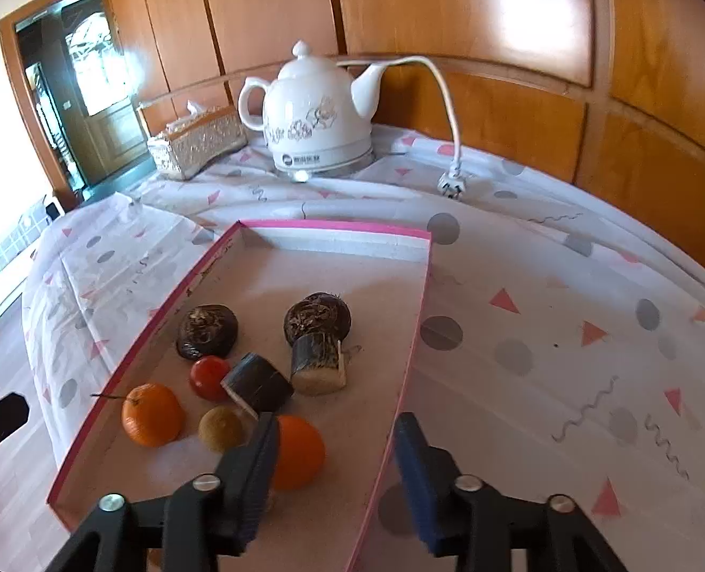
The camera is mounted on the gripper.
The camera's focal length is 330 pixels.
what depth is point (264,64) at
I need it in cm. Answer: 56.2
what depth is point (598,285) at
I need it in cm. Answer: 24.2
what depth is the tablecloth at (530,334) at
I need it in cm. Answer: 21.8
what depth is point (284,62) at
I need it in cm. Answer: 53.3
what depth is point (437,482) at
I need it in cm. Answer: 7.2
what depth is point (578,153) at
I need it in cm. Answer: 31.8
